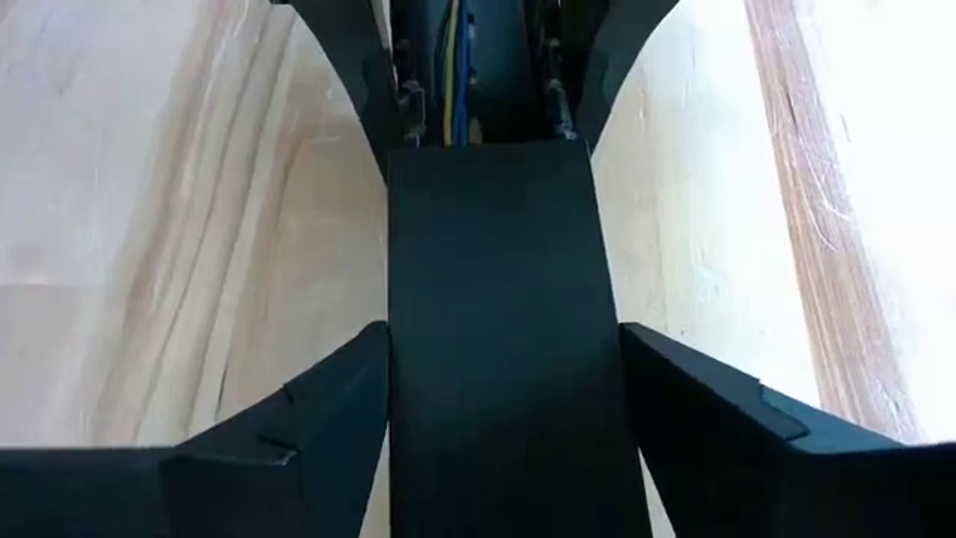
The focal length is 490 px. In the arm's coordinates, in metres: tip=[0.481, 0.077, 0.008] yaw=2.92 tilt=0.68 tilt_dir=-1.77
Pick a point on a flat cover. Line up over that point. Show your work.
Flat cover: at (501, 329)
Spot straight below the gripper: (524, 352)
Error right in the picture ~ -0.006 m
Error up in the picture ~ 0.002 m
Picture right, in the arm's axes = (cos(yaw), sin(yaw)) = (cos(2.92), sin(2.92)) = (-0.976, 0.220)
Picture up, in the arm's axes = (-sin(yaw), cos(yaw)) = (-0.220, -0.976)
Move = error right * picture right + error up * picture up = -0.006 * (-0.976, 0.220) + 0.002 * (-0.220, -0.976) = (0.005, -0.003) m
Goal = tip + move = (0.481, 0.077) + (0.005, -0.003) = (0.486, 0.074) m
Distance to move = sqrt(0.005**2 + (-0.003)**2) = 0.006 m
Lined up to begin with (within 0.02 m)? 0.006 < 0.02, so yes
